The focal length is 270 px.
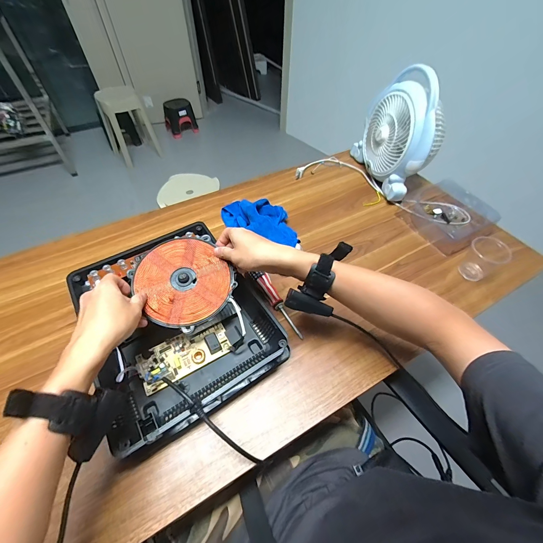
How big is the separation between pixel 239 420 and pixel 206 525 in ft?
0.672

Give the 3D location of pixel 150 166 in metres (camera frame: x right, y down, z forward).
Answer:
(-0.959, -0.829, 2.168)

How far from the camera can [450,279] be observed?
576 millimetres

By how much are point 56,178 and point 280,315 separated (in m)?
2.230

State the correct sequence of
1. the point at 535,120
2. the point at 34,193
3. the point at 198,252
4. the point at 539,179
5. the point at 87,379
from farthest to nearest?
1. the point at 34,193
2. the point at 539,179
3. the point at 535,120
4. the point at 198,252
5. the point at 87,379

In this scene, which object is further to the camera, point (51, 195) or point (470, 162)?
point (51, 195)

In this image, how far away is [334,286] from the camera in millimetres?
382

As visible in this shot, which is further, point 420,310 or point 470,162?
point 470,162

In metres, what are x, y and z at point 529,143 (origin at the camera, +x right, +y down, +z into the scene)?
(0.554, -0.276, 0.589)

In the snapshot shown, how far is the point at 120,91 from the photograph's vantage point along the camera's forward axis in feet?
6.246

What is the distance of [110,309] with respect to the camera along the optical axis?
32.9 centimetres

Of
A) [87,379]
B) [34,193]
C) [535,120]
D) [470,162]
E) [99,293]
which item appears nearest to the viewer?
[87,379]

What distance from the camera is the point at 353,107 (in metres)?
1.787

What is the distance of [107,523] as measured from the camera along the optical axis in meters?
0.341

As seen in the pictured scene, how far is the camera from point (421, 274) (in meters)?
0.576

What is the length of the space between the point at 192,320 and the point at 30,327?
33.3 centimetres

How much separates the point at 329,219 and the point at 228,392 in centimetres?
46.3

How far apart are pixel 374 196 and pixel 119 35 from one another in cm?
252.3

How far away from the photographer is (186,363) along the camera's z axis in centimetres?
43.6

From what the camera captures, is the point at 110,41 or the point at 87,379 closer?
the point at 87,379

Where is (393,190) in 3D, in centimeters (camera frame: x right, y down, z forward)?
(31.5, -21.0, 70.6)

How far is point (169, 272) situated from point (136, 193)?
79.87 inches

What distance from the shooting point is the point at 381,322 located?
37.7 centimetres
